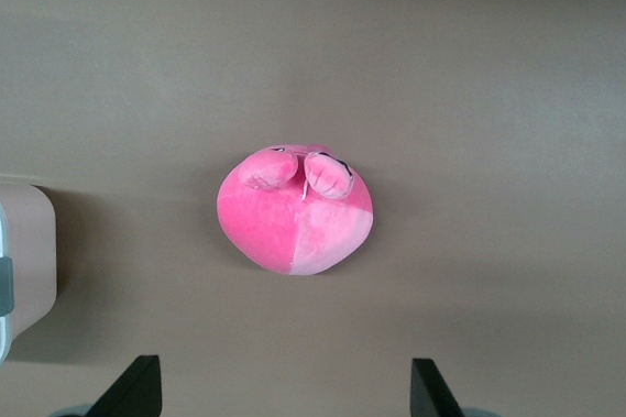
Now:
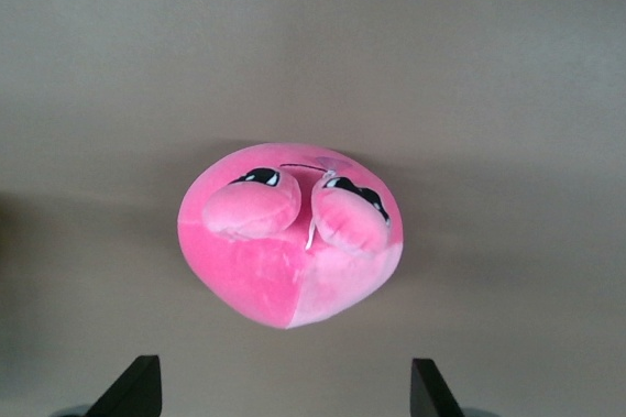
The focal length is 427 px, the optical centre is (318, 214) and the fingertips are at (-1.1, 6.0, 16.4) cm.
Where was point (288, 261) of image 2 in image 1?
[290, 208]
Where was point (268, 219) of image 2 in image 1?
[278, 167]
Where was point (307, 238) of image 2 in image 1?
[302, 192]
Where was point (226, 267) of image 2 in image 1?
[250, 219]
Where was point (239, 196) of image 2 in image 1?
[261, 158]
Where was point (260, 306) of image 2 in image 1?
[272, 246]
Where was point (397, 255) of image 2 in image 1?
[369, 222]
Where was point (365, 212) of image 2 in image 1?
[335, 167]
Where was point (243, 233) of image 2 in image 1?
[263, 177]
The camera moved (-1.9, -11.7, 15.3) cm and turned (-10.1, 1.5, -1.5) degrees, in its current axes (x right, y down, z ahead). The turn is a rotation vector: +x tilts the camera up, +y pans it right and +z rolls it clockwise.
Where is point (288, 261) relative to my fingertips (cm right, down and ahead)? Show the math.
Same point in image 1: (290, 208)
Lens distortion: small
With the camera's turn undone = (290, 208) rotated by (10.1, -1.5, 1.5) degrees = (279, 131)
Shift in y = 131 - 261 = -130 px
Pixels from centre = 131 - 214 = -83 px
Depth = (focal length · move down - pixels from centre · move ahead) / shift = (427 · (-11.7) - (-83) · 15.3) / (-130) = (-4995.9 - (-1269.9)) / (-130) = -3726 / (-130) = 28.7 cm
Right of the camera = (x - centre x) · depth / focal length = (288 - 318) · 28.7 / 427 = -2.0 cm
Down from the camera = (y - centre y) · depth / focal length = (261 - 214) · 28.7 / 427 = 3.2 cm
Offset = (right, down, depth) - fingertips = (-2.0, 3.2, 28.7) - (-1.1, 6.0, 16.4) = (-0.9, -2.8, 12.3) cm
Would the fingertips close on that exact spot? no
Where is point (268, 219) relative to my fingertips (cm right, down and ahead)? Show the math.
Same point in image 1: (278, 167)
Lens distortion: small
With the camera's turn undone = (278, 167) rotated by (10.1, -1.5, 1.5) degrees = (267, 87)
Shift in y = 87 - 219 = -132 px
Pixels from centre = 87 - 214 = -127 px
Depth = (focal length · move down - pixels from centre · move ahead) / shift = (427 · (-11.7) - (-127) · 15.3) / (-132) = (-4995.9 - (-1943.1)) / (-132) = -3052.8 / (-132) = 23.1 cm
Right of the camera = (x - centre x) · depth / focal length = (268 - 318) · 23.1 / 427 = -2.7 cm
Down from the camera = (y - centre y) · depth / focal length = (219 - 214) · 23.1 / 427 = 0.3 cm
Offset = (right, down, depth) - fingertips = (-2.7, 0.3, 23.1) - (-1.1, 6.0, 16.4) = (-1.6, -5.7, 6.7) cm
Would the fingertips close on that exact spot? no
